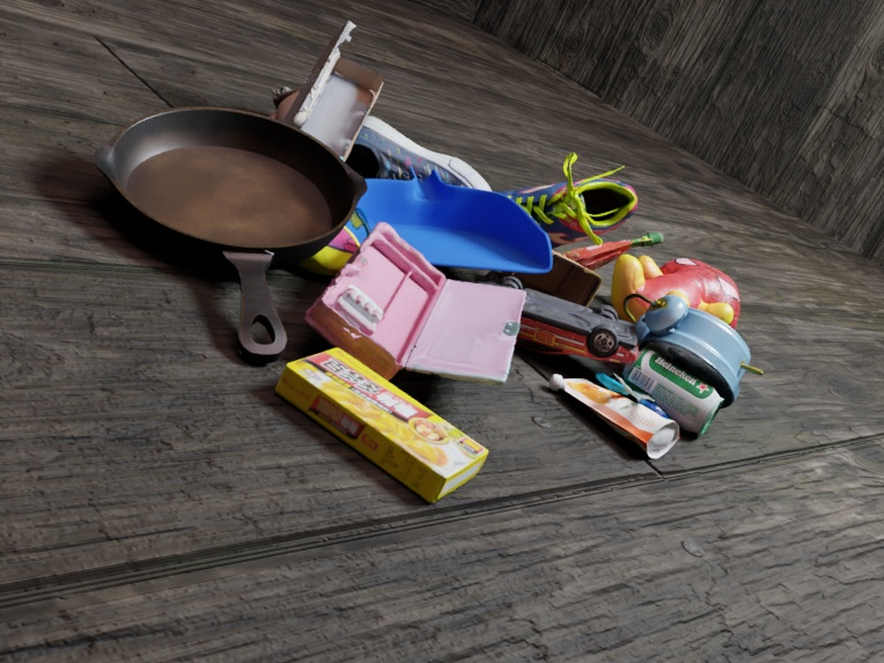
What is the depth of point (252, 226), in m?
0.93
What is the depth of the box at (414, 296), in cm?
96.3
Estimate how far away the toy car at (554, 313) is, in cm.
111.1
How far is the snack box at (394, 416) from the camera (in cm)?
79.8
